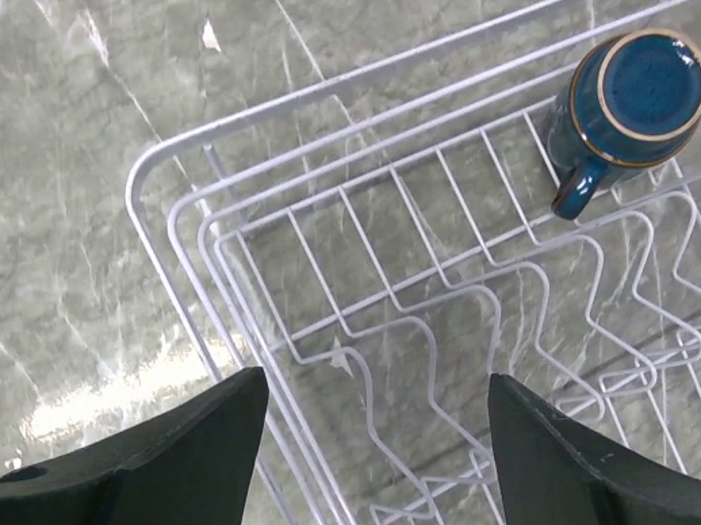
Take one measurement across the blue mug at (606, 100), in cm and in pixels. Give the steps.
Physical size ≈ 6.0 cm
Endpoints: (581, 60), (649, 167)
Size in the image = √((649 - 581)² + (167 - 60)²) = 127 px
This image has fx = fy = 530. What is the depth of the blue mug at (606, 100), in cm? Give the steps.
Distance = focal length · physical size / size in the image = 530 · 6.0 / 127 = 25.0 cm
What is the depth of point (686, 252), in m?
0.353
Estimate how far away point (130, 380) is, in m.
0.285
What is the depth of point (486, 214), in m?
0.327
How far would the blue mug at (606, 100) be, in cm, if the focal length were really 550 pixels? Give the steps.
Distance = focal length · physical size / size in the image = 550 · 6.0 / 127 = 26.0 cm
